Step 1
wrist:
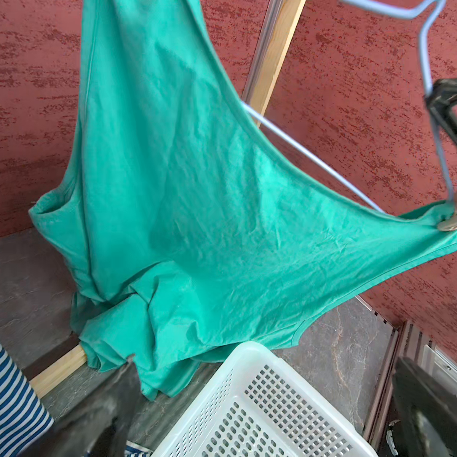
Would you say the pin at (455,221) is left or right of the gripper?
right
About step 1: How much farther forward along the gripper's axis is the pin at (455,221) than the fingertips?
14.4 centimeters
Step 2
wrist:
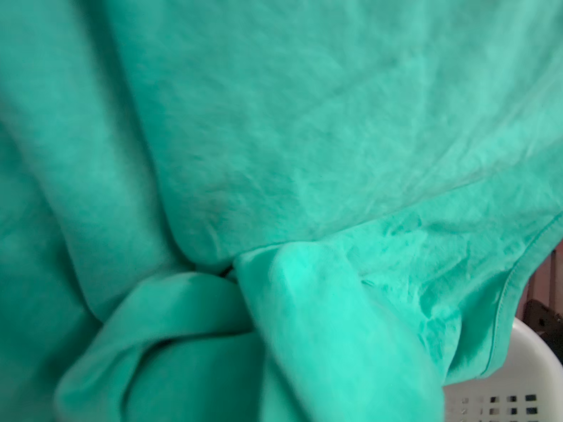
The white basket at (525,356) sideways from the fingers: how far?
21.5 centimeters right
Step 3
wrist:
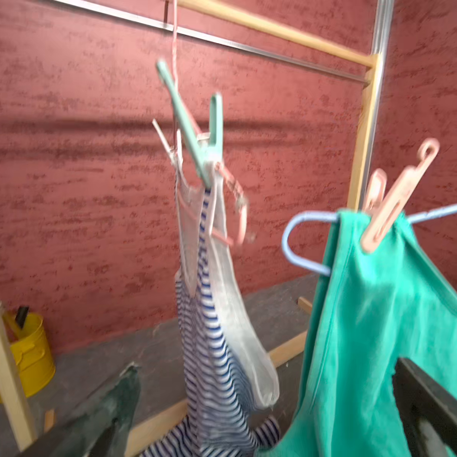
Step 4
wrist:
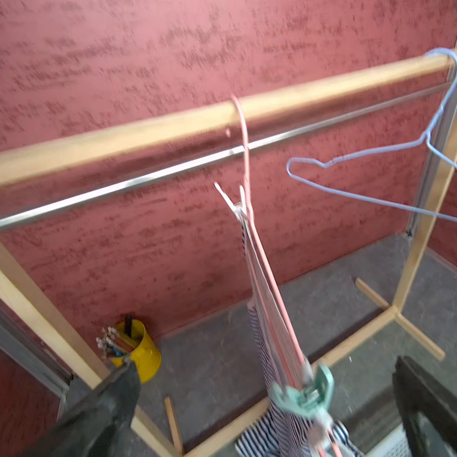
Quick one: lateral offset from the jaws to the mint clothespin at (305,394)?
2.7 centimeters right
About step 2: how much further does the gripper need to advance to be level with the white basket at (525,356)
6.8 centimeters
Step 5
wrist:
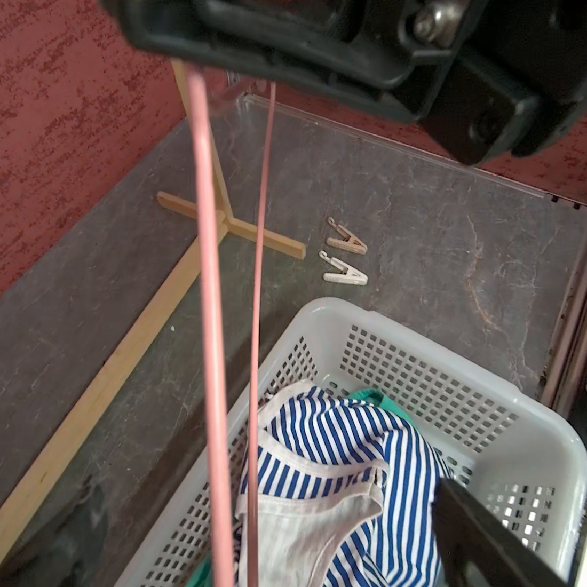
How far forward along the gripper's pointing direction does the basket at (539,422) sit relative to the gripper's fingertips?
16.1 centimeters
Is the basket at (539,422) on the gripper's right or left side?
right
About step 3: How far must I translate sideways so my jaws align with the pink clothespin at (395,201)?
8.3 centimeters right
